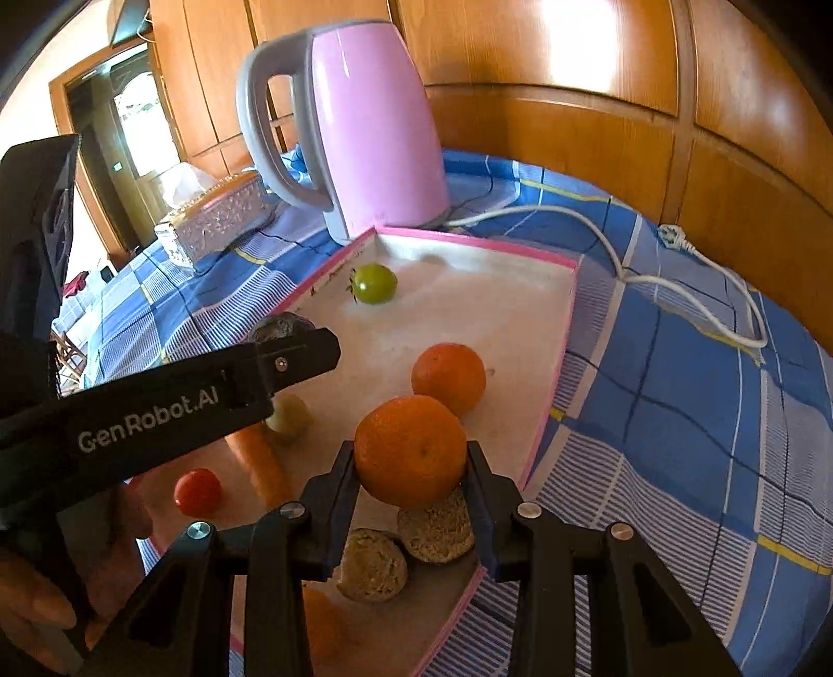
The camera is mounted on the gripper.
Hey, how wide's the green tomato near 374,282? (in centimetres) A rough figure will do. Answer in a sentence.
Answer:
A gripper closing on the green tomato near 374,282 needs an opening of about 3 cm.
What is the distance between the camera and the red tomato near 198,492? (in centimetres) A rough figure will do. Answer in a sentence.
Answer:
The estimated depth of the red tomato near 198,492 from the camera is 13 cm.
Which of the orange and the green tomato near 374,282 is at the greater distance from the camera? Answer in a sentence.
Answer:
Looking at the orange and the green tomato near 374,282, the one further back is the green tomato.
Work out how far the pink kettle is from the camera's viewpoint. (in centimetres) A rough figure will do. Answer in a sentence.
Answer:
From where the picture was taken, the pink kettle is about 22 cm away.
